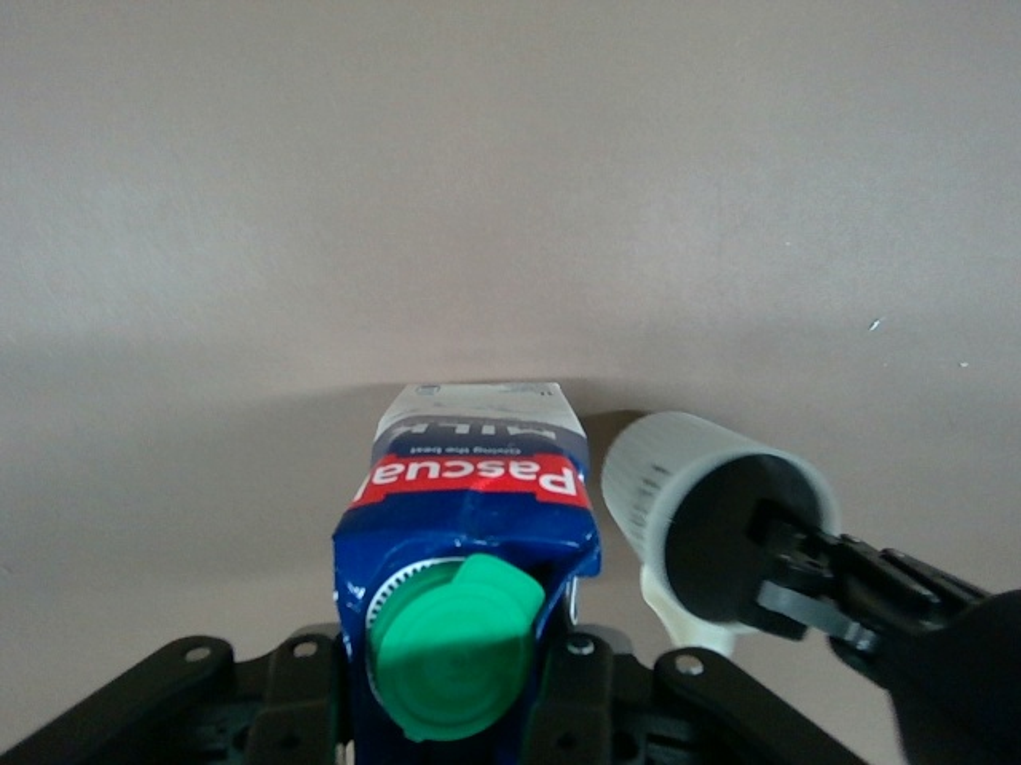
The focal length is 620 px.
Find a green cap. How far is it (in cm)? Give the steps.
Position in the image: (457, 643)
Edge pixels: (368, 633), (531, 662)
Size in pixels = √((531 − 368)² + (662 − 633)²) = 166 px
True size ≈ 3.0 cm
Distance = focal length × true size ÷ size in pixels = 620 × 3.0 ÷ 166 = 11.2 cm
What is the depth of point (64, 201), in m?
0.319
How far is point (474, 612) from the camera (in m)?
0.111
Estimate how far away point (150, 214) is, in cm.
32.4
